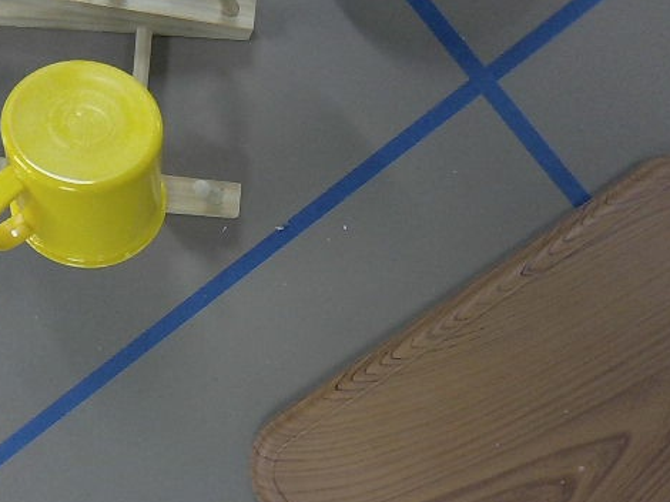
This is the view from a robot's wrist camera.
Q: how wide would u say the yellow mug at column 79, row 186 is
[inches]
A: roughly 2.6 inches
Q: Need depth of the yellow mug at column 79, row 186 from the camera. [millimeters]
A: roughly 265 millimeters
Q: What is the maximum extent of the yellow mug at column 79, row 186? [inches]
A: roughly 3.7 inches
